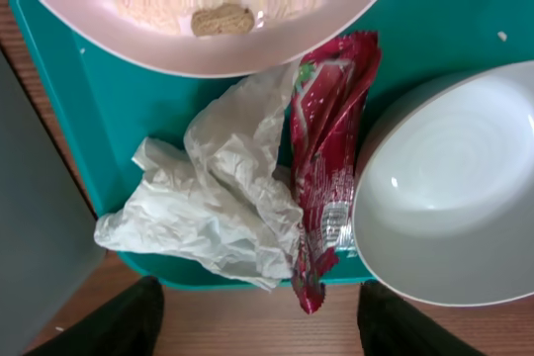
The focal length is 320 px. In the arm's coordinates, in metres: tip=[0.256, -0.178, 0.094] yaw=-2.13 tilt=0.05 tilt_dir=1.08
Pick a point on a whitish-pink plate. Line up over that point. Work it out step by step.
Whitish-pink plate: at (193, 57)
Spot straight below the gripper: (267, 194)
Error right in the picture: about -0.036 m
Error up in the picture: about 0.056 m
Picture right, in the arm's axes = (cos(yaw), sin(yaw)) = (cos(-2.13), sin(-2.13)) = (-0.531, -0.848)
Picture up, in the arm's axes = (-sin(yaw), cos(yaw)) = (0.848, -0.531)
Move = error right * picture right + error up * picture up = -0.036 * (-0.531, -0.848) + 0.056 * (0.848, -0.531) = (0.067, 0.001) m
New position = tip + move = (0.256, -0.178) + (0.067, 0.001) = (0.323, -0.177) m
Length of the move = sqrt(0.067^2 + 0.001^2) = 0.067 m
Lined up to begin with (within 0.02 m)? 0.067 >= 0.02, so no
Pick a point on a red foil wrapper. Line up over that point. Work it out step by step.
Red foil wrapper: at (325, 168)
Spot straight below the gripper: (267, 194)
Error right in the picture: about 0.030 m
Error up in the picture: about 0.002 m
Picture right, in the arm's axes = (cos(yaw), sin(yaw)) = (cos(-2.13), sin(-2.13)) = (-0.531, -0.848)
Picture up, in the arm's axes = (-sin(yaw), cos(yaw)) = (0.848, -0.531)
Move = error right * picture right + error up * picture up = 0.030 * (-0.531, -0.848) + 0.002 * (0.848, -0.531) = (-0.014, -0.027) m
New position = tip + move = (0.256, -0.178) + (-0.014, -0.027) = (0.242, -0.205) m
Length of the move = sqrt((-0.014)^2 + (-0.027)^2) = 0.030 m
Lined up to begin with (within 0.02 m)? 0.030 >= 0.02, so no
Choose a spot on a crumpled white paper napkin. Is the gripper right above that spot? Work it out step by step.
Crumpled white paper napkin: at (213, 199)
Spot straight below the gripper: (267, 194)
Error right in the picture: about -0.026 m
Error up in the picture: about -0.007 m
Picture right, in the arm's axes = (cos(yaw), sin(yaw)) = (cos(-2.13), sin(-2.13)) = (-0.531, -0.848)
Picture up, in the arm's axes = (-sin(yaw), cos(yaw)) = (0.848, -0.531)
Move = error right * picture right + error up * picture up = -0.026 * (-0.531, -0.848) + (-0.007) * (0.848, -0.531) = (0.008, 0.026) m
New position = tip + move = (0.256, -0.178) + (0.008, 0.026) = (0.264, -0.152) m
Length of the move = sqrt(0.008^2 + 0.026^2) = 0.027 m
Lined up (within 0.02 m)? 0.027 >= 0.02, so no
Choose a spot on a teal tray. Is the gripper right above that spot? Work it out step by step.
Teal tray: at (64, 110)
Spot straight below the gripper: (267, 194)
Error right in the picture: about -0.105 m
Error up in the picture: about 0.031 m
Picture right, in the arm's axes = (cos(yaw), sin(yaw)) = (cos(-2.13), sin(-2.13)) = (-0.531, -0.848)
Picture up, in the arm's axes = (-sin(yaw), cos(yaw)) = (0.848, -0.531)
Move = error right * picture right + error up * picture up = -0.105 * (-0.531, -0.848) + 0.031 * (0.848, -0.531) = (0.082, 0.073) m
New position = tip + move = (0.256, -0.178) + (0.082, 0.073) = (0.338, -0.105) m
Length of the move = sqrt(0.082^2 + 0.073^2) = 0.110 m
Lined up (within 0.02 m)? 0.110 >= 0.02, so no
